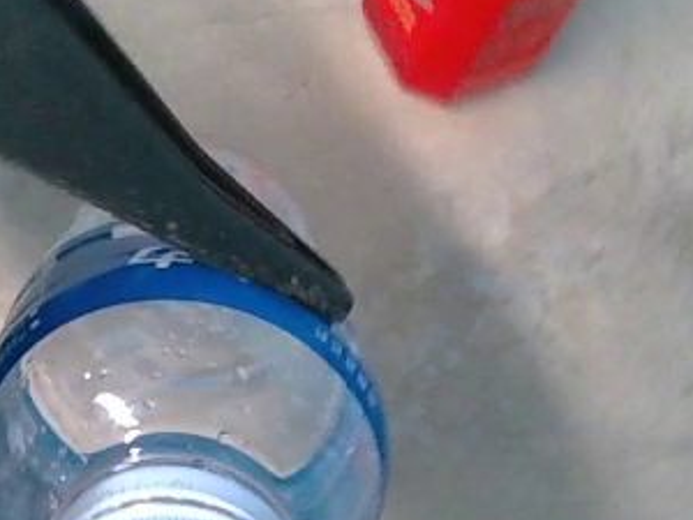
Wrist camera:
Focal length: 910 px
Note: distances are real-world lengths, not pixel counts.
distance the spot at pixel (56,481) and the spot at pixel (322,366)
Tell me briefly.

Close to 0.041 metres.

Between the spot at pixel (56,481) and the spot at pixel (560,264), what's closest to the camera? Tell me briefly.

Looks like the spot at pixel (56,481).

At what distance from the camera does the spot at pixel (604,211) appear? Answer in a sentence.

That's 0.361 metres.

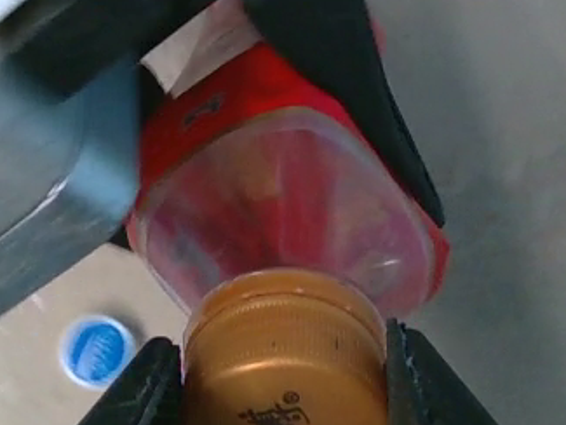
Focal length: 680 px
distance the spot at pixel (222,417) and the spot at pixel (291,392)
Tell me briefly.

Close to 0.016 metres.

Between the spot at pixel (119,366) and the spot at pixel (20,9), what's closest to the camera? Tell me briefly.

Looks like the spot at pixel (20,9).

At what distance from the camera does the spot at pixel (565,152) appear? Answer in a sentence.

That's 0.362 metres.

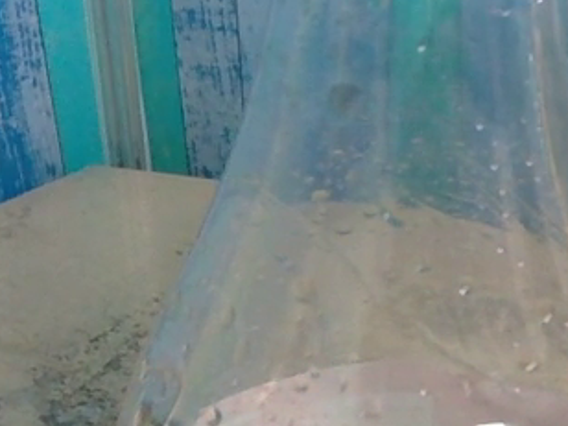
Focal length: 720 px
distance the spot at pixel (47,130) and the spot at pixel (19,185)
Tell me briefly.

Close to 0.065 metres.

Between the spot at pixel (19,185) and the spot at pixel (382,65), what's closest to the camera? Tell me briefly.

Looks like the spot at pixel (382,65).

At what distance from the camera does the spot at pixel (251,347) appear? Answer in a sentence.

That's 0.076 metres.

